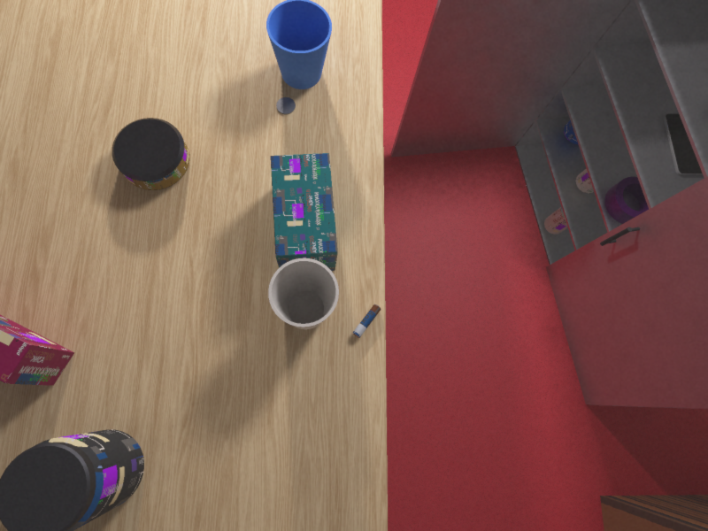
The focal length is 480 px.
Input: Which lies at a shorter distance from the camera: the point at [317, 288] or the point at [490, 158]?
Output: The point at [317, 288]
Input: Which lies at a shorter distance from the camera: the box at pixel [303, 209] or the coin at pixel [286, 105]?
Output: The box
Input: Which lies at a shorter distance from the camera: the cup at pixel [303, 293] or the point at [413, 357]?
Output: The cup at pixel [303, 293]
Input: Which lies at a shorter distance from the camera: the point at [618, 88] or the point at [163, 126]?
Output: The point at [163, 126]
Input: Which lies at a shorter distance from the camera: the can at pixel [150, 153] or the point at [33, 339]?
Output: The point at [33, 339]
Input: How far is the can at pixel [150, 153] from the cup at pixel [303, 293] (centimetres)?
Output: 24.9 cm
